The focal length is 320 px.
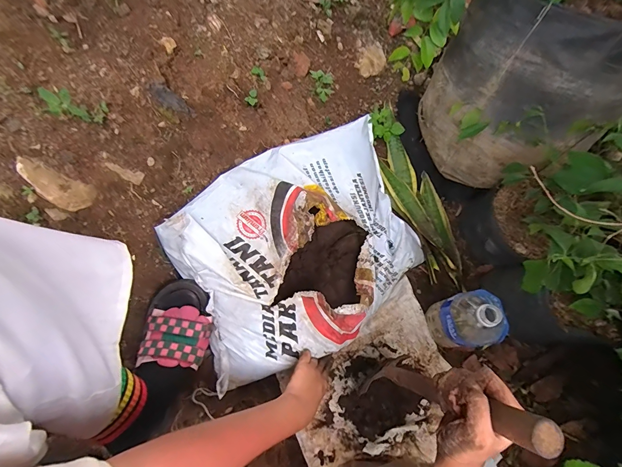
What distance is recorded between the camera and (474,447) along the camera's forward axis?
0.273 meters

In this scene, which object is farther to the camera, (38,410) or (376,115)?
(376,115)

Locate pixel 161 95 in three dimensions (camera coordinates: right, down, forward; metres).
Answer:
(-0.257, -0.237, 0.549)

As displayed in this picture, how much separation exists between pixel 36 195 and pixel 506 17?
0.786 meters

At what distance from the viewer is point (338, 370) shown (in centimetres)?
62.0

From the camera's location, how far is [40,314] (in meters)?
0.307

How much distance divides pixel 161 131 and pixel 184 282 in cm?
27.5

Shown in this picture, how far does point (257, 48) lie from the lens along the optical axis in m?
0.602

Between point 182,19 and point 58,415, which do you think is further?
point 182,19

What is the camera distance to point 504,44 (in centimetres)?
47.0

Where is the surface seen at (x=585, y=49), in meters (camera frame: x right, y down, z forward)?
(0.361, -0.242, 0.419)

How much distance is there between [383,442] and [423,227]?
42.1 centimetres

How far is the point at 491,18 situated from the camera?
475mm

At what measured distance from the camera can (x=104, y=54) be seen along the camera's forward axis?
54.8 centimetres

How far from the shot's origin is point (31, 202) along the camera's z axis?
54.7 cm

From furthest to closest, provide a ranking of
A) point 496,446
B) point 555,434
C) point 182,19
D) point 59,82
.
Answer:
point 182,19 → point 59,82 → point 496,446 → point 555,434

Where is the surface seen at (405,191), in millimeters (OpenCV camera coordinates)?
(208, -91, 701)

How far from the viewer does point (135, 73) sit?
545 mm

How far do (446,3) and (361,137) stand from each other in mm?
254

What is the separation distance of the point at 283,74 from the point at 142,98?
0.267m

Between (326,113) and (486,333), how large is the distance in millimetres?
530

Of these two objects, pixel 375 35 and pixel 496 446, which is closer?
pixel 496 446

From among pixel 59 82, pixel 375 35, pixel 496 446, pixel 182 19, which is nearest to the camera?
pixel 496 446
